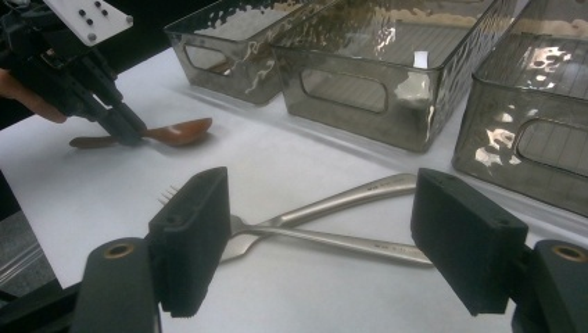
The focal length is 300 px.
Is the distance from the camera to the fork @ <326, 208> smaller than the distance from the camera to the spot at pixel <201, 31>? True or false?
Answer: true
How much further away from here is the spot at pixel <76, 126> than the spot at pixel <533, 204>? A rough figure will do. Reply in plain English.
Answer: Seen from the camera, the spot at pixel <76, 126> lies further off than the spot at pixel <533, 204> by about 19 centimetres.
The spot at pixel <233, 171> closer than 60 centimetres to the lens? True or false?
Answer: true
